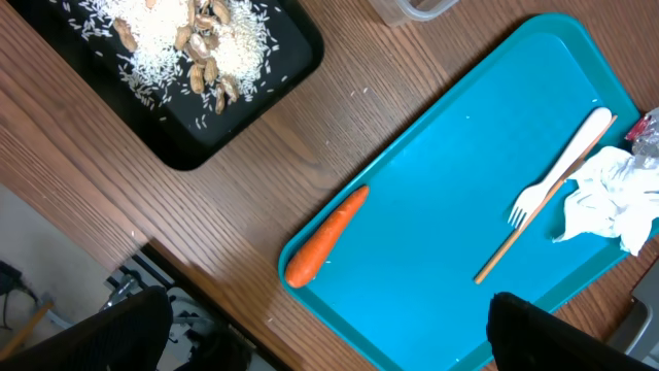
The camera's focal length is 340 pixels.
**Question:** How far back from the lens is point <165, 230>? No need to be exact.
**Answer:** 365 millimeters

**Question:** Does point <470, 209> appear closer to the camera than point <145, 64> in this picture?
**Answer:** no

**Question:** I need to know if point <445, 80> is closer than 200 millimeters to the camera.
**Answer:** no

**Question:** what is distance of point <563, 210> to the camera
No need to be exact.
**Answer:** 391 millimeters

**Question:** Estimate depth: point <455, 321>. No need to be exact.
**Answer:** 423 millimeters

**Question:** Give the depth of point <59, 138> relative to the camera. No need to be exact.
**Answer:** 332 millimeters

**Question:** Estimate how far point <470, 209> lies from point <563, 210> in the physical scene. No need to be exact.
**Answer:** 115 millimeters

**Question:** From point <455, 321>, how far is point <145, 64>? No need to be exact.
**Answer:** 455 millimeters

